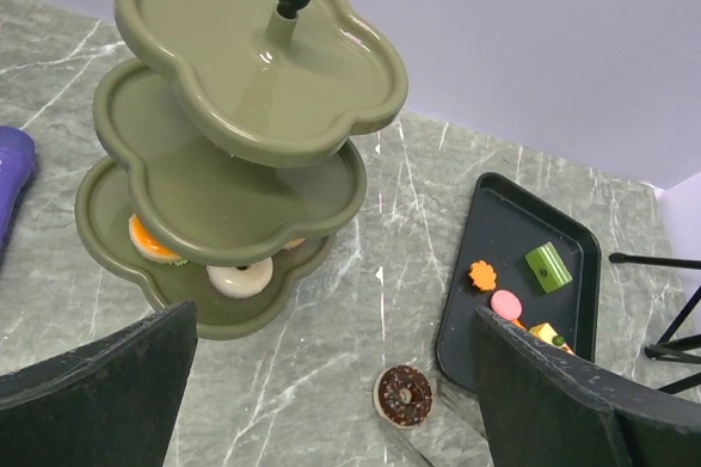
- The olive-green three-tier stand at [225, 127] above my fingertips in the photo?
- Yes.
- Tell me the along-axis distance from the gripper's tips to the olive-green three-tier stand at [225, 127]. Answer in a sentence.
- The axial distance from the jaws to the olive-green three-tier stand at [225, 127] is 5.9 inches.
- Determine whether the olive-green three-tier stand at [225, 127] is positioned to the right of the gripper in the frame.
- no
